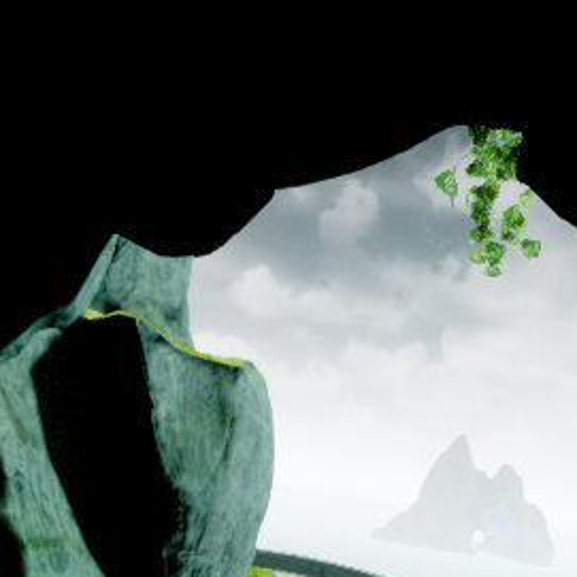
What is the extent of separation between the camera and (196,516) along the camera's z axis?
3.61 meters

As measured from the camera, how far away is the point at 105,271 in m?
4.14

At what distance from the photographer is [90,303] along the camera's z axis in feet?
13.4

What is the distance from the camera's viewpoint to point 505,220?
4718 millimetres

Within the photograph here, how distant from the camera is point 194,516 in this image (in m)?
3.60

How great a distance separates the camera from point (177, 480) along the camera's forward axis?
3518 millimetres

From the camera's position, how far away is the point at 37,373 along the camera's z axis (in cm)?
324

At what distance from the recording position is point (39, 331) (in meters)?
3.34

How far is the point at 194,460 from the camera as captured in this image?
3.71 m
